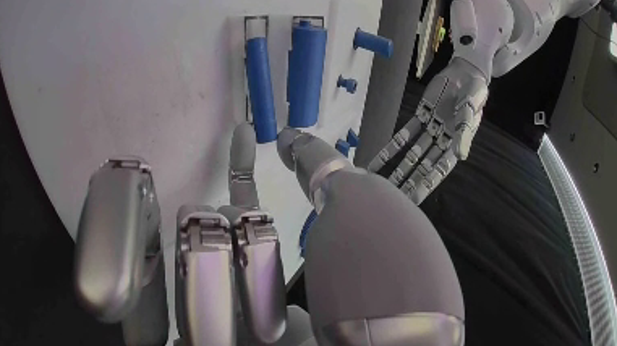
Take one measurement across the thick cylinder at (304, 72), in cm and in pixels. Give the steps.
Real size ≈ 2.3 cm
Endpoints: (288, 71), (321, 74)
Size in the image = √((321 - 288)² + (74 - 71)²) = 33 px
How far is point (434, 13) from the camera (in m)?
1.149
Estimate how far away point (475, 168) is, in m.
1.139
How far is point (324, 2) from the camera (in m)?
0.167
